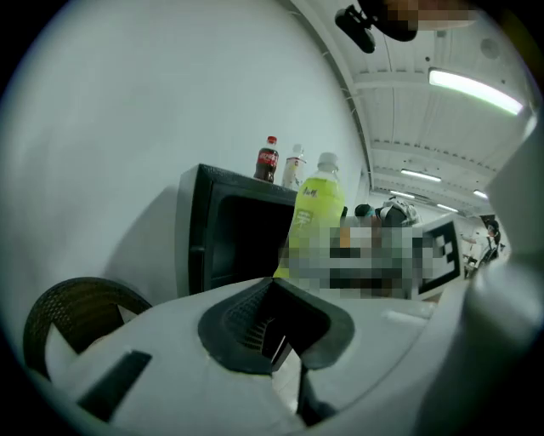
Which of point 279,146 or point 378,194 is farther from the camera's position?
point 378,194

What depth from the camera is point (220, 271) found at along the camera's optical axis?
0.54 meters

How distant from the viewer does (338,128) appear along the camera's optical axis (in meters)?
1.33

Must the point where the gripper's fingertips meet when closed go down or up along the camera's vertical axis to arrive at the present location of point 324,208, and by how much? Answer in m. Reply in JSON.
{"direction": "up", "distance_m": 0.062}

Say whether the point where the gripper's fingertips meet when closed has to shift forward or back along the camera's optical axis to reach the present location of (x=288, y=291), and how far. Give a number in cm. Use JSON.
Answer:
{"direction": "back", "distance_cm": 2.6}

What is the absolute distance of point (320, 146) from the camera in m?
1.10

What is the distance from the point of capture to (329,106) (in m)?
1.07

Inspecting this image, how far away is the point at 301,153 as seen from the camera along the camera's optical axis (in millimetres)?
416

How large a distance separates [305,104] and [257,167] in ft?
2.97

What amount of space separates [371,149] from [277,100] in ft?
10.31

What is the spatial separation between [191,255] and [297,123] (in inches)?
39.33

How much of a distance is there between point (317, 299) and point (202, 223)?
152 mm

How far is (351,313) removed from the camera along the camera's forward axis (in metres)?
0.05

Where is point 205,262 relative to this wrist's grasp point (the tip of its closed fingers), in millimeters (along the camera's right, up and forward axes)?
(-105, -15, 57)

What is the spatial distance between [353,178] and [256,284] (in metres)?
2.96

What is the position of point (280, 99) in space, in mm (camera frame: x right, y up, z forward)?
(50, 722, 638)

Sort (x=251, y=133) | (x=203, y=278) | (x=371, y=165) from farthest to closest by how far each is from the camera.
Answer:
(x=371, y=165)
(x=251, y=133)
(x=203, y=278)

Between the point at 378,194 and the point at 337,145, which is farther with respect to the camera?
the point at 378,194

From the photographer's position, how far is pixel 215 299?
2.80 inches

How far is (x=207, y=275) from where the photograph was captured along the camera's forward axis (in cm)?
17.2

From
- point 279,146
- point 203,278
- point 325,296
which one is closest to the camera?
point 325,296

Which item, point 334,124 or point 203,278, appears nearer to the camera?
point 203,278

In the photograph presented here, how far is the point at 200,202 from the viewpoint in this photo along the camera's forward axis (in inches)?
5.79

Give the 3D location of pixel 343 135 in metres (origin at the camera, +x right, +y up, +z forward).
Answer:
(1.000, 1.123, 1.511)

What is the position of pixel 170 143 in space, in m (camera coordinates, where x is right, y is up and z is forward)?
(-0.373, 0.262, 0.359)

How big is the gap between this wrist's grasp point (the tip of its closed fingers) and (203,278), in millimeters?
132

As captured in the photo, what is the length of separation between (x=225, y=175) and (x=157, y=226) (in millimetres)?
462
